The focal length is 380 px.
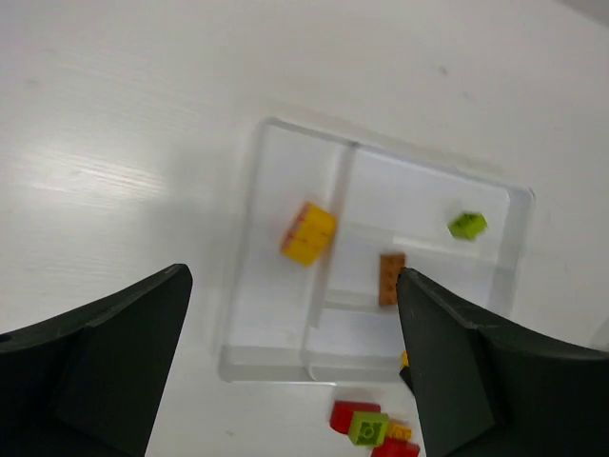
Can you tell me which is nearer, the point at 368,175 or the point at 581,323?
the point at 368,175

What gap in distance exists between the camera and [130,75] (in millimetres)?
350

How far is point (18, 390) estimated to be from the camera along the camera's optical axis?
2.44 inches

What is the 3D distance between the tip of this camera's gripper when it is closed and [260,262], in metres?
0.264

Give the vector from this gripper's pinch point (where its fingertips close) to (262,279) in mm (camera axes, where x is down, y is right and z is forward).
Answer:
(36, -41, 263)

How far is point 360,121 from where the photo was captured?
1.411 feet

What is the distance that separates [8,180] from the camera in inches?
12.91

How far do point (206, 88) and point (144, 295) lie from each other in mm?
315

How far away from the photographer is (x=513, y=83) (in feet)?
1.625

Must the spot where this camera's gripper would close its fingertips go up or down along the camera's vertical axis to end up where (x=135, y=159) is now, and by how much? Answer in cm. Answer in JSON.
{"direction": "up", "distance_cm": 8.7}

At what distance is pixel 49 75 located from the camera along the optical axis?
32.9 centimetres

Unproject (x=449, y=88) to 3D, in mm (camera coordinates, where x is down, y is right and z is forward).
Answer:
(-180, 181, 464)

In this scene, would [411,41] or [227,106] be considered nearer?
[227,106]

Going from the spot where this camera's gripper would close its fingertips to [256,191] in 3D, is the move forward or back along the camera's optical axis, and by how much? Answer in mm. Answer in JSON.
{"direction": "forward", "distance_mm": 250}

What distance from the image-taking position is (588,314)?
595 mm

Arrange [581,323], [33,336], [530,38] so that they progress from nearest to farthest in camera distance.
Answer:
[33,336] < [530,38] < [581,323]

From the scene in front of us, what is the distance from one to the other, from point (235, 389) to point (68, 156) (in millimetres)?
294

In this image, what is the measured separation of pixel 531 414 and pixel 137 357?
0.312 ft

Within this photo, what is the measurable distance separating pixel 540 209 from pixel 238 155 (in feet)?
1.440

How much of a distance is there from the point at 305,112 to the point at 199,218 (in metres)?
0.162

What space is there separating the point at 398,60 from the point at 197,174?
26.8cm

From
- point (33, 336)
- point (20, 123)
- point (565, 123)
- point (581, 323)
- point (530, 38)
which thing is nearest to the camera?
point (33, 336)

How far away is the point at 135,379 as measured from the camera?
0.339 ft

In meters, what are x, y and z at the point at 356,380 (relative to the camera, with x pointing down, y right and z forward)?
(0.174, 0.061, 0.438)

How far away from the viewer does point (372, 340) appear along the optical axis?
46.5cm

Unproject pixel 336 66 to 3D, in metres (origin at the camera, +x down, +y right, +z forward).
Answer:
(-0.184, 0.035, 0.414)

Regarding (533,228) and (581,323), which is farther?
(581,323)
